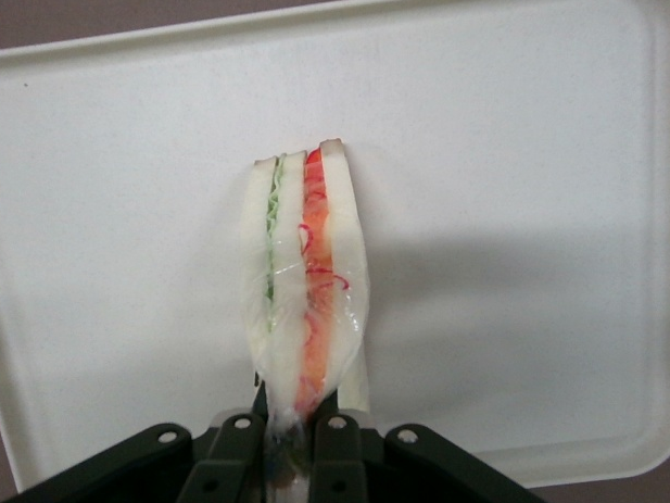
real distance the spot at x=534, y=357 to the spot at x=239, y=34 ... 23.3 centimetres.
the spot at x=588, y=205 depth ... 22.1 centimetres.
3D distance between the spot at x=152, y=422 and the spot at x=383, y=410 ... 13.6 centimetres.
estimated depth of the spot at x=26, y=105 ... 21.5 centimetres.
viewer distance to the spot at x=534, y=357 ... 23.5 centimetres.
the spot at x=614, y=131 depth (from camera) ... 21.4 centimetres.
